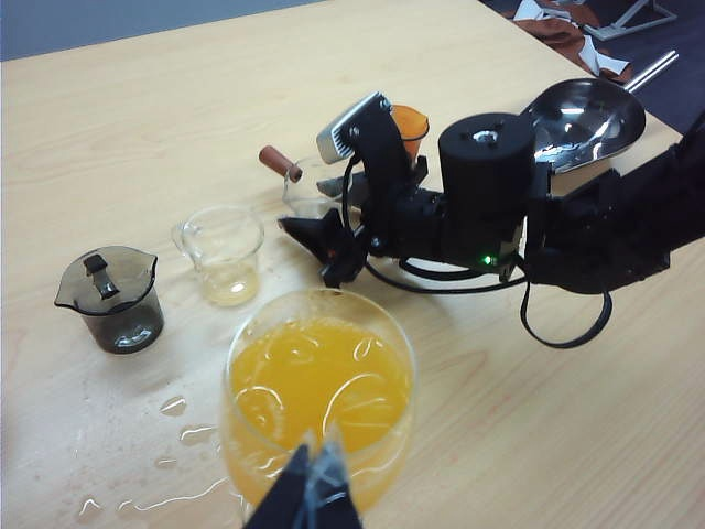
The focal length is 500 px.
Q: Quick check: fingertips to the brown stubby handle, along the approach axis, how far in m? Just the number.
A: 0.398
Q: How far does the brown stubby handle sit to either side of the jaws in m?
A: left 0.079
